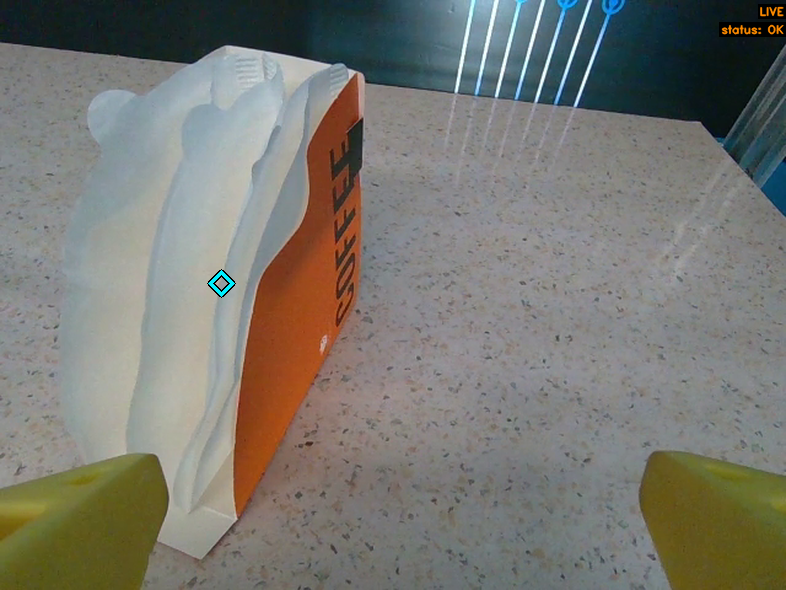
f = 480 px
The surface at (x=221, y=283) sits 2.7 inches from the gripper's fingertips.
